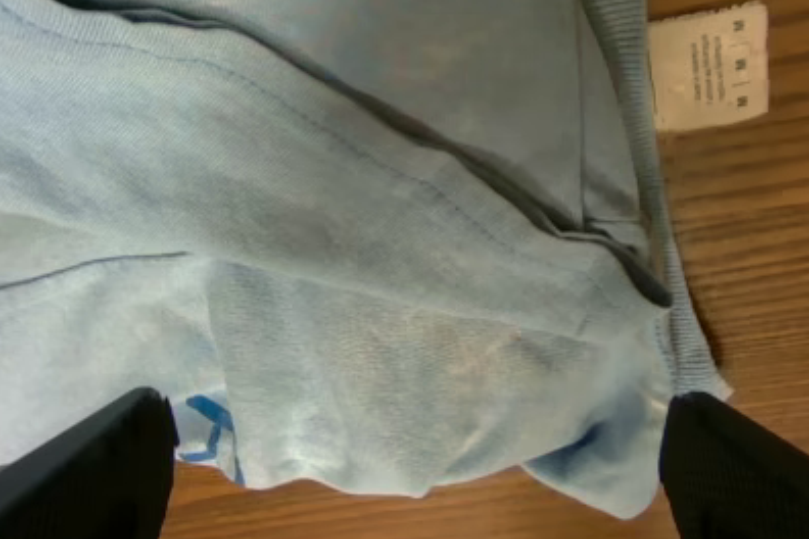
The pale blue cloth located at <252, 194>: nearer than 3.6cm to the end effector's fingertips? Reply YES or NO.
NO
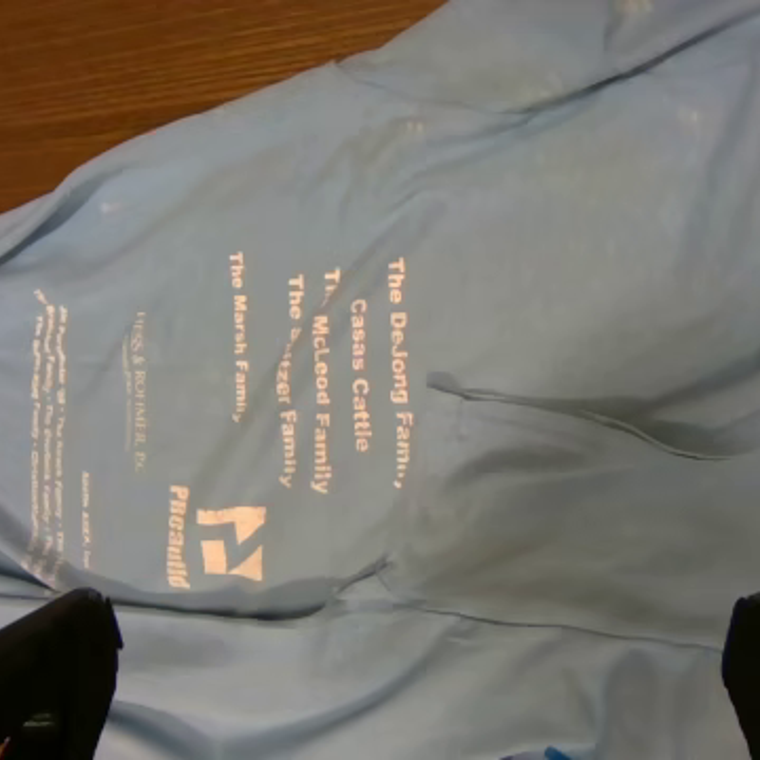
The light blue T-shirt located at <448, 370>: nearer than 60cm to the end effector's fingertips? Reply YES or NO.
YES
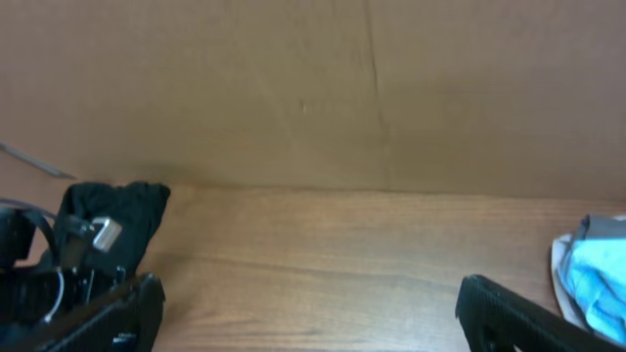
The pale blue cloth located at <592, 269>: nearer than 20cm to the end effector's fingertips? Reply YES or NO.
NO
